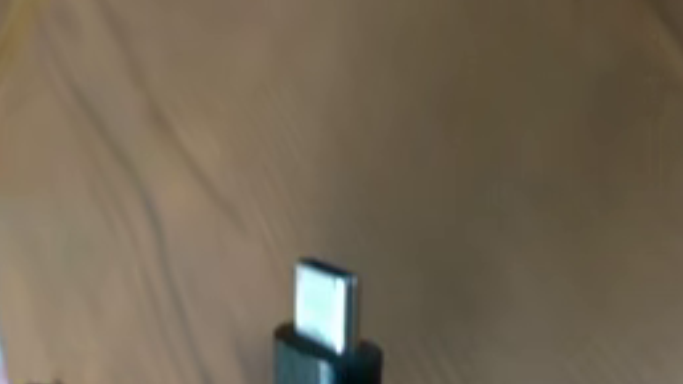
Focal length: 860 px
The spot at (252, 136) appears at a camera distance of 46.5 cm.
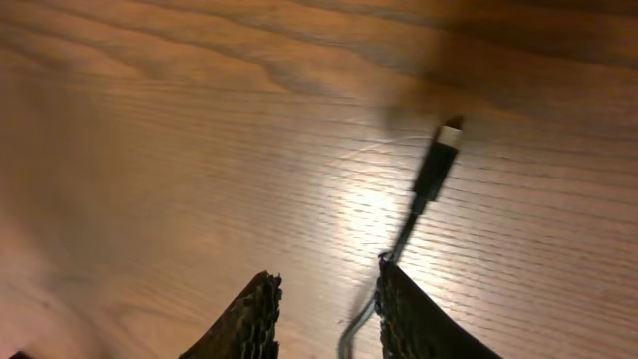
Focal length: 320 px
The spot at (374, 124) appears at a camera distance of 13.6 cm.
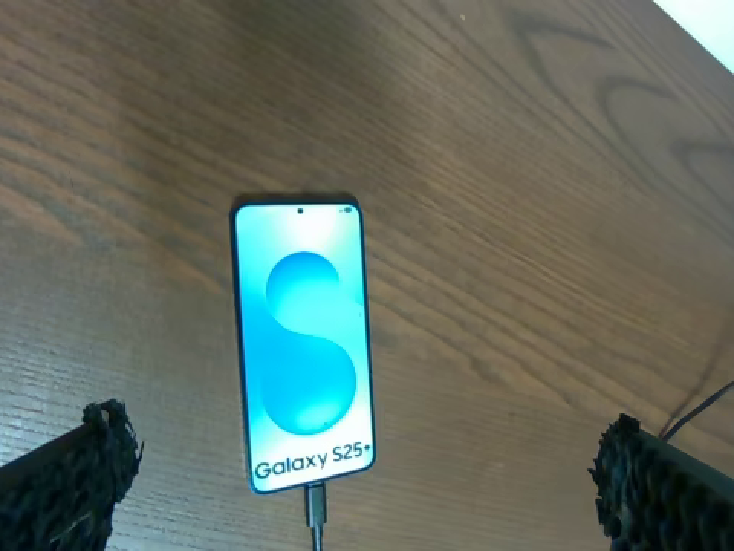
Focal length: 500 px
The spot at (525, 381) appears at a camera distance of 35.6 cm.
